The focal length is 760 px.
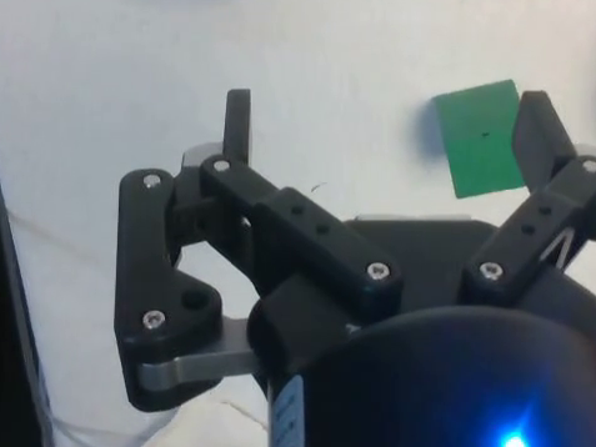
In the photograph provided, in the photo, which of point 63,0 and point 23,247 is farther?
point 23,247

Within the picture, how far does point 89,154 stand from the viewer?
0.537 m

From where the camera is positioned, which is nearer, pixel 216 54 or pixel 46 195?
pixel 216 54

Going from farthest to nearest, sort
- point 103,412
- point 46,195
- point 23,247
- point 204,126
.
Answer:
point 103,412 → point 23,247 → point 46,195 → point 204,126

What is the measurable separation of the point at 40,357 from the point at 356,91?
39.8 centimetres

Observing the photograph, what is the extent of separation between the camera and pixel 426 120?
1.671 ft

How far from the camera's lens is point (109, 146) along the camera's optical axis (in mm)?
532

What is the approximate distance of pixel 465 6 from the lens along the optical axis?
454 millimetres

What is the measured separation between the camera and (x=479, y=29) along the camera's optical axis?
464 millimetres

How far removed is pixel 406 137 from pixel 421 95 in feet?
0.114

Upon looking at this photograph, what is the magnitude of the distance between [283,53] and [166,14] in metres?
0.075

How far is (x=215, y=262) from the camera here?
0.606 metres

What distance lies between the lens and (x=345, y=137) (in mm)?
521

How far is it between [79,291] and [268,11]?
303mm

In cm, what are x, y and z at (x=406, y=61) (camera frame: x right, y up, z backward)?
(6.9, 10.2, -48.0)

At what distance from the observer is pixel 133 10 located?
462mm

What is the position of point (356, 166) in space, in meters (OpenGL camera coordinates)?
(0.042, 0.040, -0.537)

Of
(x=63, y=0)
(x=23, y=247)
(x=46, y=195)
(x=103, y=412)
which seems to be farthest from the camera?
(x=103, y=412)

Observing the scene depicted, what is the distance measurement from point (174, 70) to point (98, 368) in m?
0.335

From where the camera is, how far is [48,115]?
20.32 inches

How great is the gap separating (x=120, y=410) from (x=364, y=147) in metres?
0.391

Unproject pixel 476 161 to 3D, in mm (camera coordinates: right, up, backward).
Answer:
(110, 38, -468)

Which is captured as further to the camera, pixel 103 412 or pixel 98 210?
pixel 103 412
